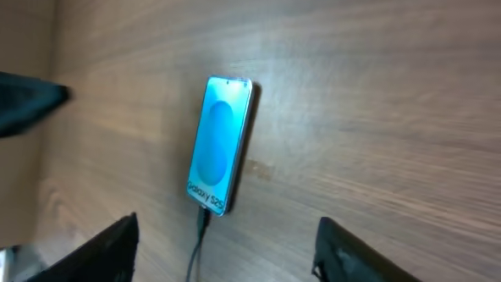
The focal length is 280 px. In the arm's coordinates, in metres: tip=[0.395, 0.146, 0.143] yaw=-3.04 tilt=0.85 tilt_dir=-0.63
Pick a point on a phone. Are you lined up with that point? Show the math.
Phone: at (225, 113)
Spot straight below the gripper: (354, 190)
Offset right in the image ≈ -0.125 m
Offset up in the image ≈ 0.071 m
Image right, in the arm's axes = (cos(yaw), sin(yaw)) = (cos(-3.04), sin(-3.04)) = (-0.995, -0.101)
Image up, in the arm's axes = (-sin(yaw), cos(yaw)) = (0.101, -0.995)
Move = offset right × image right + offset up × image up = -0.125 × (-0.995, -0.101) + 0.071 × (0.101, -0.995) = (0.132, -0.058) m
Target = tip + move = (0.395, 0.146) + (0.132, -0.058) = (0.527, 0.088) m
Length of the move = √(0.132² + (-0.058)²) = 0.144 m
Lined up (within 0.02 m)? 0.144 ≥ 0.02, so no
